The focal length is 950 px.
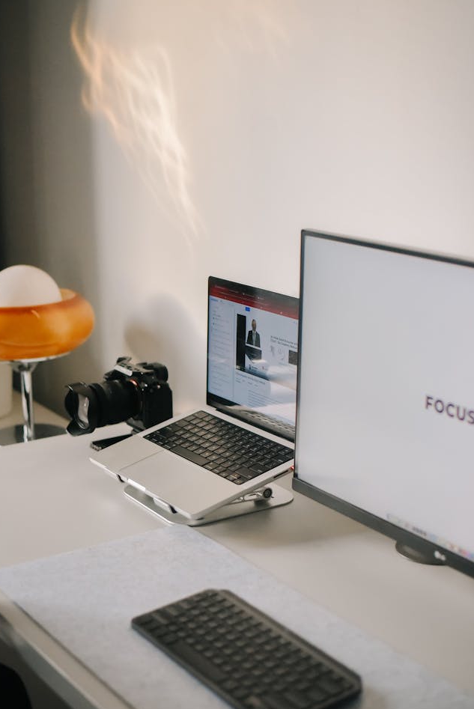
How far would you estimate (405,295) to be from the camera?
1122mm

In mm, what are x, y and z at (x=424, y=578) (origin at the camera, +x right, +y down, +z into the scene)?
(237, 284, 1211)

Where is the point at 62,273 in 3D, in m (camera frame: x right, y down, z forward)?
(-0.41, -0.19, 2.26)

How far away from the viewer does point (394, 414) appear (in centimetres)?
117

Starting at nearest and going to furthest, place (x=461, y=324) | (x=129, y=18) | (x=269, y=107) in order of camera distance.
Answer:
(x=461, y=324) → (x=269, y=107) → (x=129, y=18)

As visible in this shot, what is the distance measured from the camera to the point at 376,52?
137 cm

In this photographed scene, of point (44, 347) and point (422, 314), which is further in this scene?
point (44, 347)

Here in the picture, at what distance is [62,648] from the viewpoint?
1.03 metres

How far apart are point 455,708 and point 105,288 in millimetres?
1362

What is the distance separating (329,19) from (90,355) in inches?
41.1

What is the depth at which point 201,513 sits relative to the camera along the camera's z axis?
4.26ft

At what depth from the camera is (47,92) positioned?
7.13 feet

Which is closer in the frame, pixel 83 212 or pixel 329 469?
pixel 329 469

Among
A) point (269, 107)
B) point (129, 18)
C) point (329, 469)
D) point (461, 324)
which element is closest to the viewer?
point (461, 324)

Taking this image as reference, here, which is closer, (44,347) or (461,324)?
(461,324)

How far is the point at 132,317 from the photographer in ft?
6.64

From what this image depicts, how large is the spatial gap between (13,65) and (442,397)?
158 centimetres

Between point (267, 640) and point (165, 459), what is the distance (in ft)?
1.55

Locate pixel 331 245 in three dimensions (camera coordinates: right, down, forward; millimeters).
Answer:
(120, -138, 1211)

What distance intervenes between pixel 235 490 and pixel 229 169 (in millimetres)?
630

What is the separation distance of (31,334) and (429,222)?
0.85 meters

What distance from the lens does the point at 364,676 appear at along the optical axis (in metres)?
0.99

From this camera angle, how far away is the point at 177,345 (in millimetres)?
1906
